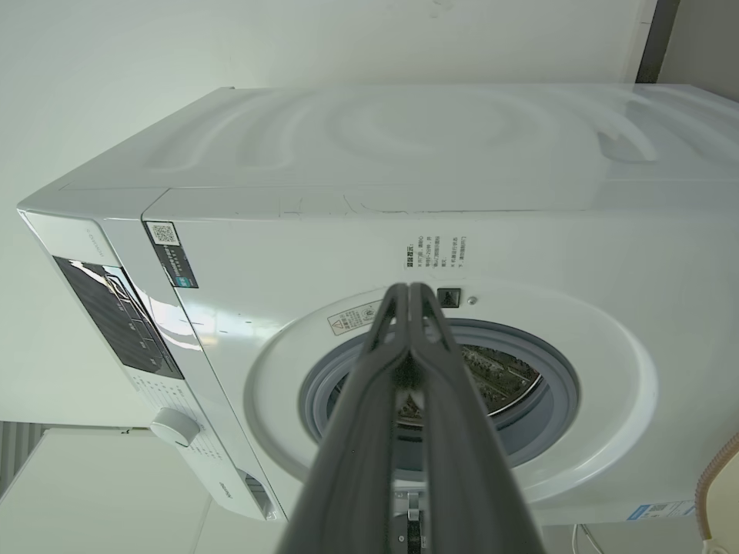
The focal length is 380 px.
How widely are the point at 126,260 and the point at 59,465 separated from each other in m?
1.626

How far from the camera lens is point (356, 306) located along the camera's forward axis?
36.8 cm

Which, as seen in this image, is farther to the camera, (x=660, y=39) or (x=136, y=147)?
(x=660, y=39)

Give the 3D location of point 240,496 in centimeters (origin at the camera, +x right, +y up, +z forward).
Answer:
(-20.5, -35.0, 62.1)

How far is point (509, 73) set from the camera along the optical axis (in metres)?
0.743

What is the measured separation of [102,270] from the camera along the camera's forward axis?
35.2cm

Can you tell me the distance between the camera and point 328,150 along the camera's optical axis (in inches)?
15.90

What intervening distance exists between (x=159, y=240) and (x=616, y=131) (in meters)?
0.492

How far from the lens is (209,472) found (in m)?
0.584

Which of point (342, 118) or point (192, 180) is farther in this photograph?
point (342, 118)

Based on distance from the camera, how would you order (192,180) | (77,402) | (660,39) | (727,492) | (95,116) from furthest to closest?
(77,402)
(95,116)
(660,39)
(727,492)
(192,180)

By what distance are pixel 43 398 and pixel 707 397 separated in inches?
80.72

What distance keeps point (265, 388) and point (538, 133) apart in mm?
436

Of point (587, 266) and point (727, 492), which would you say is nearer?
point (587, 266)

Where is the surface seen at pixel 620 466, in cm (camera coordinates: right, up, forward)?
(34.5, -26.3, 49.1)

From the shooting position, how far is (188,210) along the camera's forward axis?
30.9 centimetres

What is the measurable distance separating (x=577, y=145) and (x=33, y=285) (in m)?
1.465

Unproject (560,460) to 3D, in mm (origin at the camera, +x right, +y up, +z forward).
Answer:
(276, -266, 526)

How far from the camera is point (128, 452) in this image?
1495mm

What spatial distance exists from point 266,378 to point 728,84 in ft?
2.661

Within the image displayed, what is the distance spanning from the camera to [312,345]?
405 mm

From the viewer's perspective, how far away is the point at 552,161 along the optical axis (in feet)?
1.145

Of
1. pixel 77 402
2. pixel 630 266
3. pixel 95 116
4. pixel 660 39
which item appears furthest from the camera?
pixel 77 402
